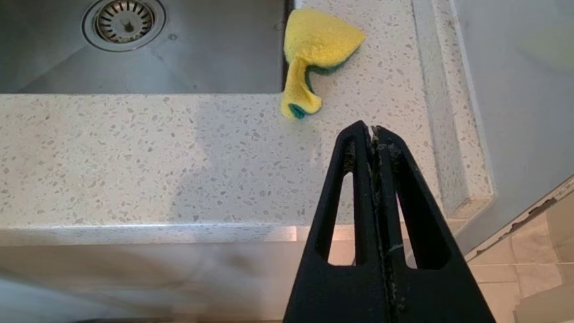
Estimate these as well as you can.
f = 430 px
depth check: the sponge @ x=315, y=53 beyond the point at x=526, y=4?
yes
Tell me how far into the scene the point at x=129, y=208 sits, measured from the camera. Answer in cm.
Looks like 23.7cm.
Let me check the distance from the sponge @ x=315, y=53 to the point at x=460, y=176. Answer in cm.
Straight line: 12.0cm.
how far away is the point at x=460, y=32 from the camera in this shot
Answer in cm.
Maybe 23.8cm.
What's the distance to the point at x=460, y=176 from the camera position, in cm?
The depth is 21.6cm.
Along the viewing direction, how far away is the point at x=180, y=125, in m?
The point at x=180, y=125 sits about 0.262m away.
